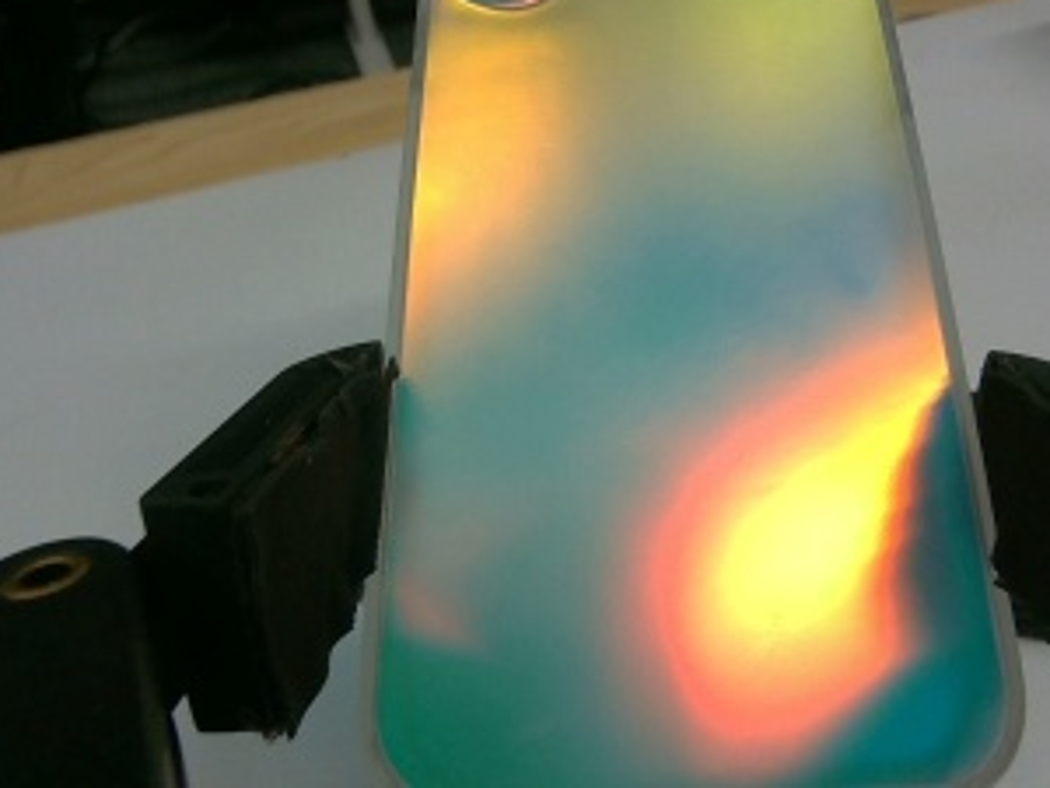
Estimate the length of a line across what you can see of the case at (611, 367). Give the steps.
True span: about 6.8 cm
Endpoints: (400, 367), (960, 367)
Apparent span = 960 - 400 = 560 px
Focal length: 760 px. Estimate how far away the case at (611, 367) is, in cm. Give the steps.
Distance = focal length * true span / apparent span = 760 * 6.8 / 560 = 9.2 cm
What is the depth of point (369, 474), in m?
0.087
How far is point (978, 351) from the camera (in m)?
0.262
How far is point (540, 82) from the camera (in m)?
0.100
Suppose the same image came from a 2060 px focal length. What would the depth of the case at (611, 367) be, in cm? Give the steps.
Distance = focal length * true span / apparent span = 2060 * 6.8 / 560 = 25.0 cm
